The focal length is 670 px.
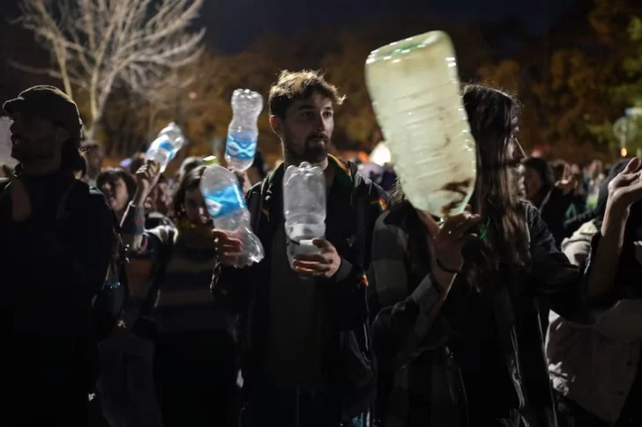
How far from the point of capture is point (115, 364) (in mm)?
4785

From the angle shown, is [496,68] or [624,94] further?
[496,68]

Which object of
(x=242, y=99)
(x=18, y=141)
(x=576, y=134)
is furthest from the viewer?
(x=576, y=134)

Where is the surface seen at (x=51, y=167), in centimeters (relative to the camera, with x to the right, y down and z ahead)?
(-123, -21, 305)

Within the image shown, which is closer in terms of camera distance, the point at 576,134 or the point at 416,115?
the point at 416,115

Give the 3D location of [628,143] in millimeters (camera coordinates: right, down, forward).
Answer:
(12129, -2750, 26453)

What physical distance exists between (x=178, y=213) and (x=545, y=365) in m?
2.82

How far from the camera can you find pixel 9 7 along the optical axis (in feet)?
54.9

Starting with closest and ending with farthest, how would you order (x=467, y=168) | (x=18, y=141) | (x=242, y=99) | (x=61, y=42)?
1. (x=467, y=168)
2. (x=18, y=141)
3. (x=242, y=99)
4. (x=61, y=42)

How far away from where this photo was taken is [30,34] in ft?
64.5

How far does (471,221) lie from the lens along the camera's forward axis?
227cm

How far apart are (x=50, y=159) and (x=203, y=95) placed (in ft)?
110

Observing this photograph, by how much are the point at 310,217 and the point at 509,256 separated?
3.10 ft

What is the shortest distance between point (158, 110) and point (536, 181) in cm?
2691

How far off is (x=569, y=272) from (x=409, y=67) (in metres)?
1.09

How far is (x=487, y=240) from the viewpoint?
2.54m

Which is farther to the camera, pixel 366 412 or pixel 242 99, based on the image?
pixel 242 99

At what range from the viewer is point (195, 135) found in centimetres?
3644

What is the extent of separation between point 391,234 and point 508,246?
0.45 metres

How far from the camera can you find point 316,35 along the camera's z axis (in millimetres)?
41312

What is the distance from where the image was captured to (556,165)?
9172mm

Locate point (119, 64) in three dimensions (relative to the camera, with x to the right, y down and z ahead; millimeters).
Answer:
(-6257, -4628, 20812)

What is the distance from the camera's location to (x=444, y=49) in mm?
2459
